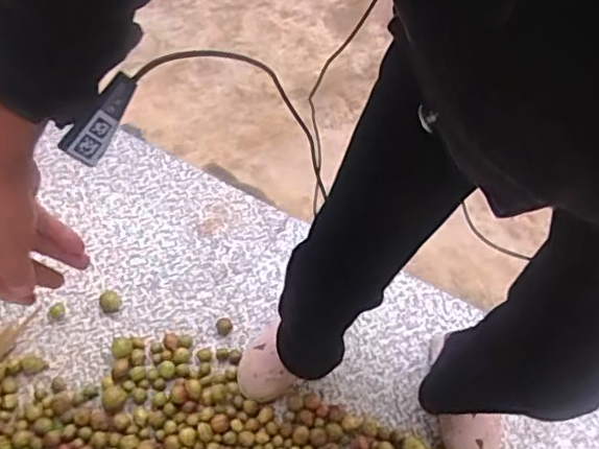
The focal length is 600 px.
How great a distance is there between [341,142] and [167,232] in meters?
0.719

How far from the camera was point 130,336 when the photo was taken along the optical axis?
45.10 inches

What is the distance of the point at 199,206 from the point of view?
131.5 cm

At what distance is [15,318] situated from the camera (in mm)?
1125

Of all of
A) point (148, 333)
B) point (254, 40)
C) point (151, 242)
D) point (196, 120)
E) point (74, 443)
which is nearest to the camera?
point (74, 443)

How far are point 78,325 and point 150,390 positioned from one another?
20.3 centimetres

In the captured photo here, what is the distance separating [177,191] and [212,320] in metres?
0.323

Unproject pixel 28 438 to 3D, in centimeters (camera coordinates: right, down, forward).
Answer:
(-46.8, 36.9, 103.2)

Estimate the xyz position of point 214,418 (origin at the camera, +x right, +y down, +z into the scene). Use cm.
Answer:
(-15.0, 34.1, 105.2)

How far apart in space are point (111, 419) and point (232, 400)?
0.213m

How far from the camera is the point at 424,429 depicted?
107.4cm

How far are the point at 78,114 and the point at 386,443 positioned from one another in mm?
843

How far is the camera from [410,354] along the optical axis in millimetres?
1148

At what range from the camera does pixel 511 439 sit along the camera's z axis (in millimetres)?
1075

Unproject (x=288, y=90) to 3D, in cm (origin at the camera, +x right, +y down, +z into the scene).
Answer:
(-3.4, -41.9, 186.7)

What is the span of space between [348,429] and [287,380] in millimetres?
137

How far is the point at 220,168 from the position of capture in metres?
1.691

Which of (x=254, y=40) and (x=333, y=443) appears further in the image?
(x=254, y=40)

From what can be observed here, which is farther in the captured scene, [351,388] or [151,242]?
[151,242]

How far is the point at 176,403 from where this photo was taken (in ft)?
3.508

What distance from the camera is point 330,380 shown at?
110.8 cm

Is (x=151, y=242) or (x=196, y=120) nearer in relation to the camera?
(x=151, y=242)

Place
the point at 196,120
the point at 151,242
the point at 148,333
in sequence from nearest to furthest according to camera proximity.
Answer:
the point at 148,333
the point at 151,242
the point at 196,120
